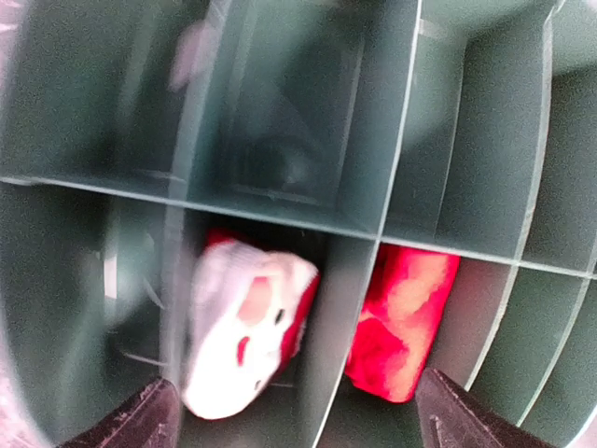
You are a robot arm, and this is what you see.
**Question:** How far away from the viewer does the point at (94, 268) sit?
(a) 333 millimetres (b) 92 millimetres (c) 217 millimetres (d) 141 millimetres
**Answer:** d

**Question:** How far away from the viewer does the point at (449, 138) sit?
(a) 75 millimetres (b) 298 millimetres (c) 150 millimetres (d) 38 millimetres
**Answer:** c

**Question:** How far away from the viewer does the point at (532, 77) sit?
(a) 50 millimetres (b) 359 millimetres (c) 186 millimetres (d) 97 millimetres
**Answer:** d

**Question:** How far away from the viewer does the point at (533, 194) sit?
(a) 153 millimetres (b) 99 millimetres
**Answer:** b

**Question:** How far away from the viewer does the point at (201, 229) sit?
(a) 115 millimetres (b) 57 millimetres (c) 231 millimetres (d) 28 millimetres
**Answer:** a

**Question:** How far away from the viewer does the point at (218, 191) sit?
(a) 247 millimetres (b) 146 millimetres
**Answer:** b

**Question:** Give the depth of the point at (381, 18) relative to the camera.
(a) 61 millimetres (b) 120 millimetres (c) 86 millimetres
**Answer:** b

